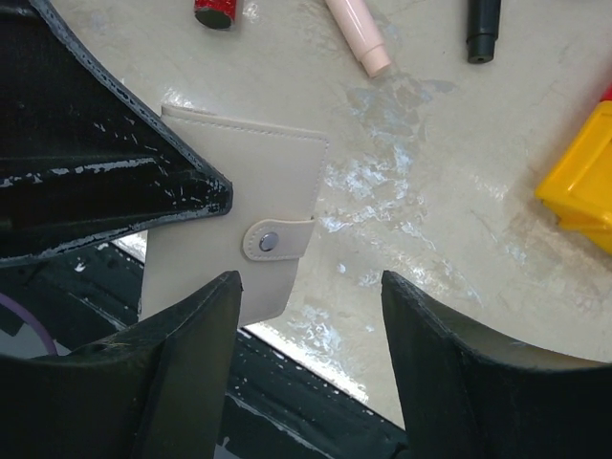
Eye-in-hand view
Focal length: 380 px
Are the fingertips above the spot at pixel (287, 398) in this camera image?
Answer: yes
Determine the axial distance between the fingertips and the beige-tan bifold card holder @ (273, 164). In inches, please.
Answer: ~1.7 inches
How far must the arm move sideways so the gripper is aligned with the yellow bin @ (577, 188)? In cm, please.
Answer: 25.8 centimeters to the right
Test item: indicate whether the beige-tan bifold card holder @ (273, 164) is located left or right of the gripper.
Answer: left
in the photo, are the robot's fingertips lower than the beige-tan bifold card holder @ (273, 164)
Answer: yes
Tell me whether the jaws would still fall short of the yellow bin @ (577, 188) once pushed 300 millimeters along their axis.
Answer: no
